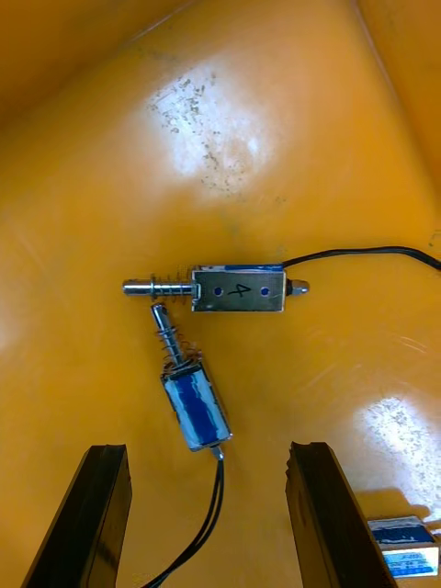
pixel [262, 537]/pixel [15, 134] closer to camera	Pixel [15, 134]
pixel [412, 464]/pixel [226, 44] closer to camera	Pixel [226, 44]
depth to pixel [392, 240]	0.129 m
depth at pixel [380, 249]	0.128 m
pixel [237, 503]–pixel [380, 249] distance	0.116 m
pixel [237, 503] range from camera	0.148 m
